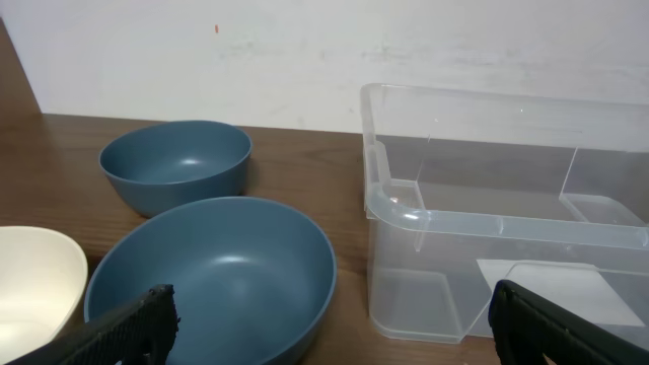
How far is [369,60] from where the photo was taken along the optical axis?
543 mm

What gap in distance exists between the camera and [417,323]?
0.856ft

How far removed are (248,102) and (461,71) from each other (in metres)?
0.370

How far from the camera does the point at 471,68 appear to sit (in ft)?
1.784

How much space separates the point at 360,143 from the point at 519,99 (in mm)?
255

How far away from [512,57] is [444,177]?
0.251 meters

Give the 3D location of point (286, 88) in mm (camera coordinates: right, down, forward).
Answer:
(-71, -165, 574)

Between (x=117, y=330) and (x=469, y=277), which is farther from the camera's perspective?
(x=469, y=277)

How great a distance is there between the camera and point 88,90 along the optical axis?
0.589 meters

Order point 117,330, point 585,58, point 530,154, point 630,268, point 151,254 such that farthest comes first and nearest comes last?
point 585,58 → point 530,154 → point 151,254 → point 630,268 → point 117,330

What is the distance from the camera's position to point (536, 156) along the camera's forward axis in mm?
436

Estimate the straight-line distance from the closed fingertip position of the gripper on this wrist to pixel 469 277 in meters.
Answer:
0.160

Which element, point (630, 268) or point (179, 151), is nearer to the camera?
point (630, 268)

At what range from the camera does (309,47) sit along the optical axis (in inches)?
21.04

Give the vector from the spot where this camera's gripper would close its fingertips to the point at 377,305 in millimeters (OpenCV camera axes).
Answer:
(40, 61, 159)

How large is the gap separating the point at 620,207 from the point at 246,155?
48.7cm

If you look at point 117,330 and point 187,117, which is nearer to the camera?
point 117,330

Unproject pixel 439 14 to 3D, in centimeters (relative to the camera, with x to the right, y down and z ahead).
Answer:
(17.3, -25.9, 50.2)

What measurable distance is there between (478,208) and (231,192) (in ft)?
1.014

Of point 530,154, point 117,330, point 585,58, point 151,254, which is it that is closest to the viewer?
point 117,330

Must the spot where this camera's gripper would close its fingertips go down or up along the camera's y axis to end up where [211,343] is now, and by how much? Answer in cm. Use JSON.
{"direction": "down", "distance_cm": 9.0}

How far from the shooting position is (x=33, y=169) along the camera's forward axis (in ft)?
1.475

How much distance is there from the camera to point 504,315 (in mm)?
92

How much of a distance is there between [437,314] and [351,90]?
417 millimetres

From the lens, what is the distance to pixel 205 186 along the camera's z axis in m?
0.344

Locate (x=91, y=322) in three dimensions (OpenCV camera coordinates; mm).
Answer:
(-51, 30, 71)

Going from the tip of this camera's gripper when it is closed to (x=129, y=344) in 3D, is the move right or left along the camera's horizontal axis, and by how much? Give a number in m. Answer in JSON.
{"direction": "left", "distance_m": 0.045}
